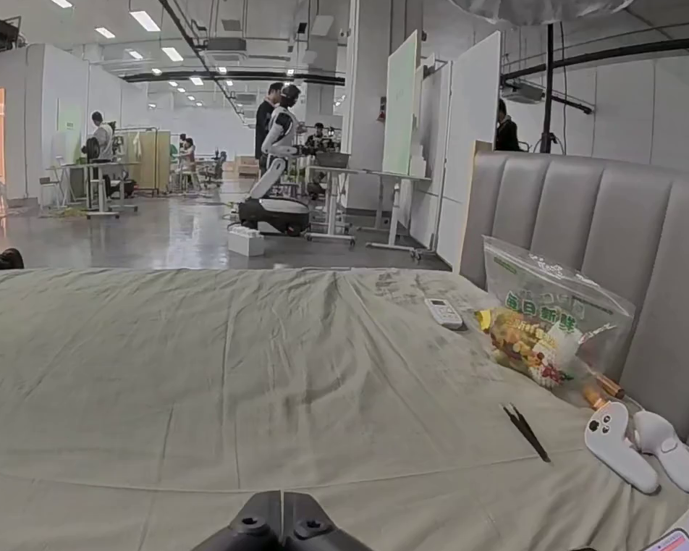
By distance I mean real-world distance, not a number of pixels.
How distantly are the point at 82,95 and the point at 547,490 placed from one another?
8340mm

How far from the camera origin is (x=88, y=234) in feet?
12.77

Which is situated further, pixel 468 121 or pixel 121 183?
pixel 121 183

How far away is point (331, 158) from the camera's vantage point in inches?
162.99

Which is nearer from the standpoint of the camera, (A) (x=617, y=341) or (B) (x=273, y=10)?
(A) (x=617, y=341)

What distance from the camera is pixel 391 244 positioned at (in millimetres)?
3980

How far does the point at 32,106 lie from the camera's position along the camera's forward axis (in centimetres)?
515.2

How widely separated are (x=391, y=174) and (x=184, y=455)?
3826mm

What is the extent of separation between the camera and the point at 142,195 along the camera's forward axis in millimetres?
6369

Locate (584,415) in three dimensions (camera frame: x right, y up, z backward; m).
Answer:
(0.344, -0.184, -0.498)

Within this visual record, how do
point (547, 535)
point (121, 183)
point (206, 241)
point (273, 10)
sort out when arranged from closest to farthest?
point (547, 535)
point (206, 241)
point (121, 183)
point (273, 10)

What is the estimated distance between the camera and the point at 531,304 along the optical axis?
1.804ft

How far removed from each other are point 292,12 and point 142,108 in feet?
10.70

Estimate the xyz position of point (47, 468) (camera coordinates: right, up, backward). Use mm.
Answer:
(-282, -182, -292)

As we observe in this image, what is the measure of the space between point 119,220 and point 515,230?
4907 millimetres

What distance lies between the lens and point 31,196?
5413 millimetres

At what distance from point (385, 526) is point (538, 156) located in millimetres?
817

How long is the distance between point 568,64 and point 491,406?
28.502ft

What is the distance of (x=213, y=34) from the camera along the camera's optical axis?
680.4 cm

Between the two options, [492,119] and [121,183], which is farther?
[121,183]

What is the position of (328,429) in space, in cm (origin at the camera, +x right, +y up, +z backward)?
(-1.5, -17.0, -43.2)

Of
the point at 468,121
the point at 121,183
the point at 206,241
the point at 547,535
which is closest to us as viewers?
the point at 547,535

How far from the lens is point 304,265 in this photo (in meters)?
3.14
